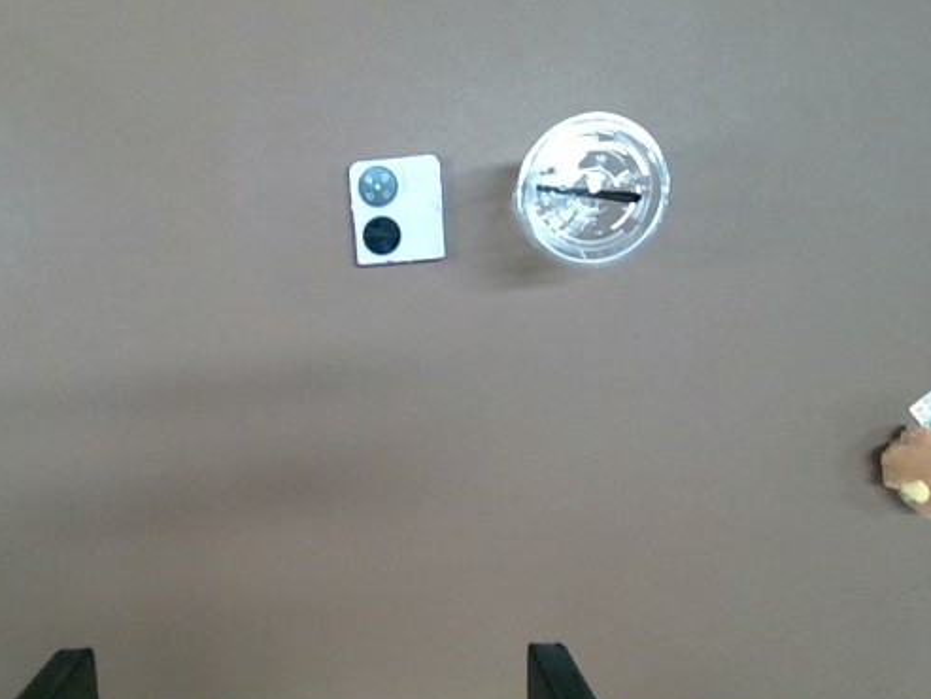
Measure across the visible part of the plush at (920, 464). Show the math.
Real size ≈ 7.5 cm
Opposite edges: (920, 427), (920, 512)
Size in pixels = 512 - 427 = 85 px
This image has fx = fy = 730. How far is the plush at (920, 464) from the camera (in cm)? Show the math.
Depth = focal length × real size / size in pixels = 730 × 7.5 / 85 = 64.4 cm
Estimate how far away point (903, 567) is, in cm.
66.2
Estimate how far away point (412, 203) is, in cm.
61.3
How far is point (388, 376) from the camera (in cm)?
64.7
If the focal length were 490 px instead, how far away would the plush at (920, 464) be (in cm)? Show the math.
Depth = focal length × real size / size in pixels = 490 × 7.5 / 85 = 43.2 cm
